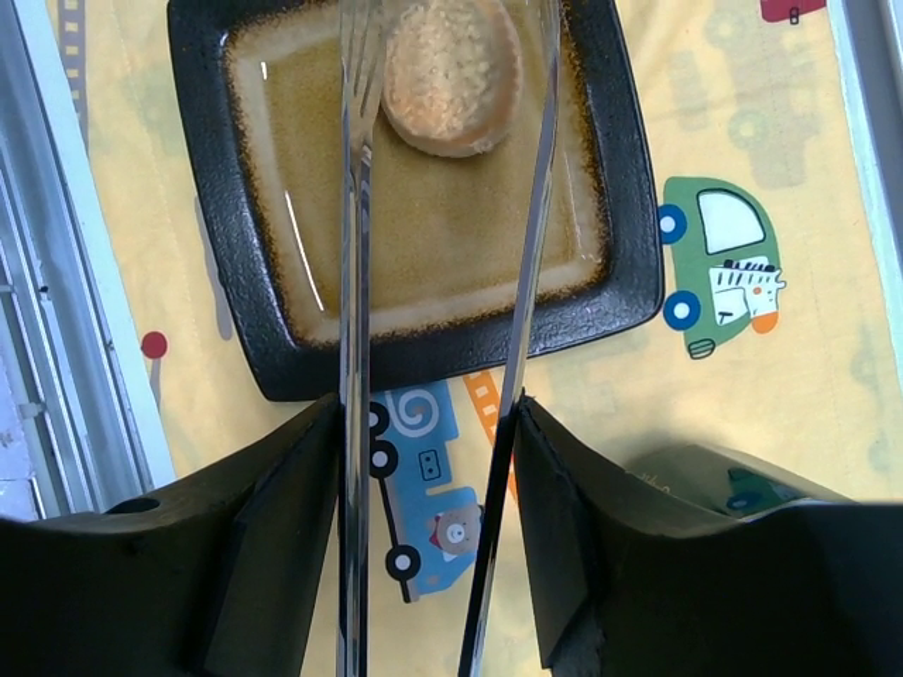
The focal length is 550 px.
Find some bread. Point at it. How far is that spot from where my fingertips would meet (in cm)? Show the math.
Where the fingertips would meet: pixel (428, 408), depth ~ 14.9 cm
Bread: pixel (452, 71), depth ~ 24.4 cm
Ahead = object depth - fingertip depth = 24.4 - 14.9 = 9.5 cm
Right of the fingertips ~ 0.6 cm
Down from the fingertips ~ -13.9 cm
Distance = sqrt(ahead**2 + right**2 + down**2) = sqrt(9.5**2 + 0.6**2 + (-13.9)**2) = 16.8 cm
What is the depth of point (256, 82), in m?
0.26
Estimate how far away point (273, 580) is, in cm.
8.9
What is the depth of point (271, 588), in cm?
8.8
